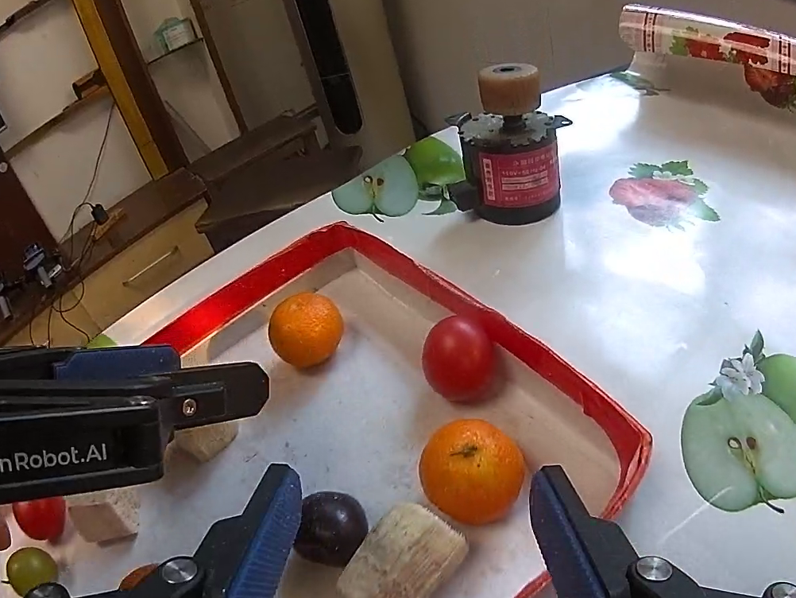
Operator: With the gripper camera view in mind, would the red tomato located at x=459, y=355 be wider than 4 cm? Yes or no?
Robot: no
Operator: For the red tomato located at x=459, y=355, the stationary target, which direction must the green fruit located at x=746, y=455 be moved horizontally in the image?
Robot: left
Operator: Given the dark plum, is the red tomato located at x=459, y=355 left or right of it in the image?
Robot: right
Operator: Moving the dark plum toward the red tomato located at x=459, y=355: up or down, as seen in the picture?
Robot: up
